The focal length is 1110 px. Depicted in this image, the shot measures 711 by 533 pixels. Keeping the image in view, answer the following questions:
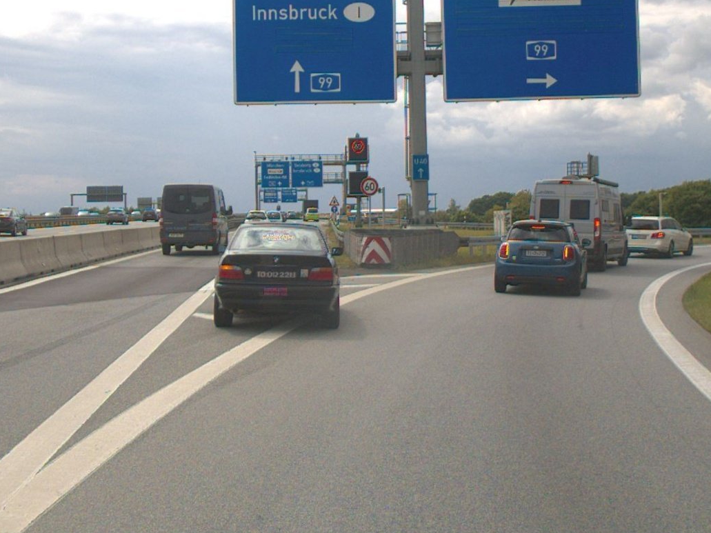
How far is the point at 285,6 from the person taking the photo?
3899 centimetres

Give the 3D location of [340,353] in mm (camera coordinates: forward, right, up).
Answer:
(12302, -168, -908)

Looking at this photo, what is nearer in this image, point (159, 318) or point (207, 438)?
point (207, 438)

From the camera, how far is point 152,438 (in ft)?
24.6

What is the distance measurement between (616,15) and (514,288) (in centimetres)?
1919

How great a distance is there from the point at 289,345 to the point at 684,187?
63025 mm

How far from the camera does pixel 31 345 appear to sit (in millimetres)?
12491

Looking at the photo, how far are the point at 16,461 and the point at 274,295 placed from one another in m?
7.19

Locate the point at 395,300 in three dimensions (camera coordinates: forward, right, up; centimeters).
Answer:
(1983, 70, -57)

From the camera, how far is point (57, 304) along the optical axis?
1767 cm

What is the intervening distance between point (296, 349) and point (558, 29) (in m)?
29.7

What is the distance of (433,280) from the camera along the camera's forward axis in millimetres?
26079

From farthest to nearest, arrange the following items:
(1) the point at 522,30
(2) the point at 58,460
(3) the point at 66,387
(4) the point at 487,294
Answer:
1. (1) the point at 522,30
2. (4) the point at 487,294
3. (3) the point at 66,387
4. (2) the point at 58,460

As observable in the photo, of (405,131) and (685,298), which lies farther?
(405,131)

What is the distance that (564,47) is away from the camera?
39.8m

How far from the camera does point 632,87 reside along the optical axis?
39988 mm

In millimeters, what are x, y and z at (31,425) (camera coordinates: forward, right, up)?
(7916, -2322, -1083)

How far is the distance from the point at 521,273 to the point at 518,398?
13009 millimetres

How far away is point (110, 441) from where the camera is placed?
7.41m

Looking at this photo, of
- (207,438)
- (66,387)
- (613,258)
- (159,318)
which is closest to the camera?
(207,438)

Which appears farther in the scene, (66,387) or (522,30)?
(522,30)

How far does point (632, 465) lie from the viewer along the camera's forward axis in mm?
6980

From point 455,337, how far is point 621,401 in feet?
15.3
